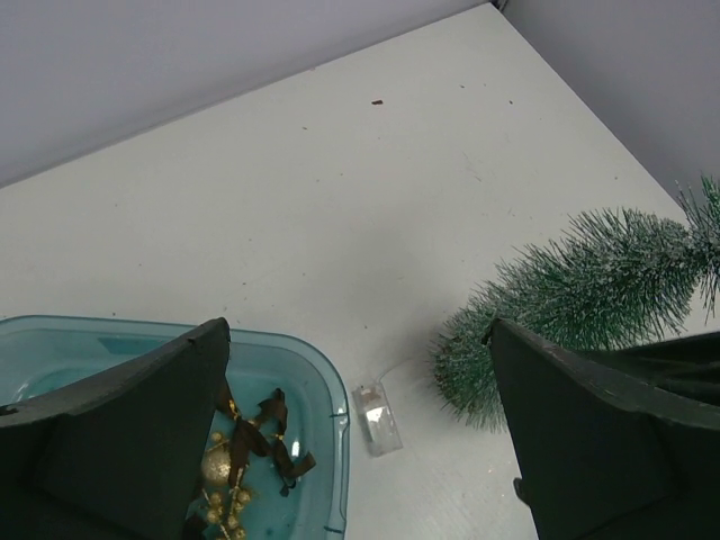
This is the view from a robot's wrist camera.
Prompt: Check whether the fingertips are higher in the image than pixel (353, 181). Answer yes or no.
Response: No.

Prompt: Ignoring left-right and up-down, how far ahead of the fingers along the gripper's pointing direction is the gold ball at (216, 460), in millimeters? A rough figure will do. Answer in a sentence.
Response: Along where the gripper points, the separation between its tips and the gold ball at (216, 460) is 51 millimetres.

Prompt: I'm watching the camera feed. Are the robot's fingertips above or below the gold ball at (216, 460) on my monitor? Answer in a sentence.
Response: The robot's fingertips appear above the gold ball at (216, 460) in the image.

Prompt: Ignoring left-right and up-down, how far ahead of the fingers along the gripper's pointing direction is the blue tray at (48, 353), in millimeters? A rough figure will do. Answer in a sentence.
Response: Along where the gripper points, the separation between its tips and the blue tray is 138 millimetres.

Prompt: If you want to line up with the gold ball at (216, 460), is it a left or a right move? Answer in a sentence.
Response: From the hand's current position, the gold ball at (216, 460) is to the left.

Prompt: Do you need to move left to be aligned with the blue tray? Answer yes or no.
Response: Yes.

